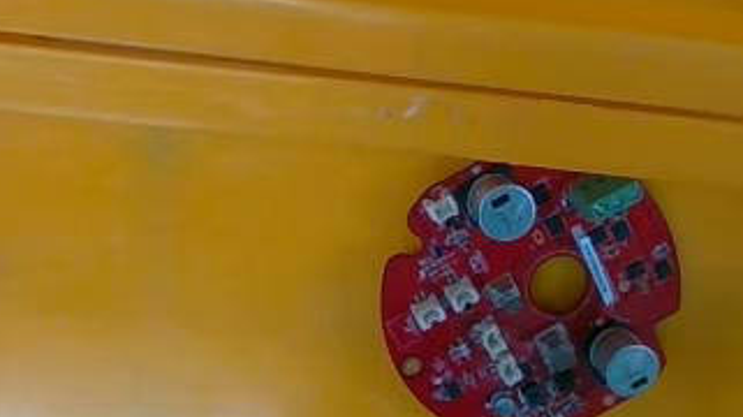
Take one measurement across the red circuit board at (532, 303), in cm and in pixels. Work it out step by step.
Physical span ~ 8.8 cm
Endpoints: (382, 289), (665, 317)
Span in pixels = sqrt((665 - 382)**2 + (317 - 289)**2) = 284 px
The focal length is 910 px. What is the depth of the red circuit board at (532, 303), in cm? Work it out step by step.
Depth = focal length * physical span / span in pixels = 910 * 8.8 / 284 = 28.2 cm
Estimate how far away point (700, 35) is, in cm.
20.1
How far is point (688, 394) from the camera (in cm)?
29.1
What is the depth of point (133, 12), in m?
0.191
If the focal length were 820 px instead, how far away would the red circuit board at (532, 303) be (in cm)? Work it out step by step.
Depth = focal length * physical span / span in pixels = 820 * 8.8 / 284 = 25.4 cm
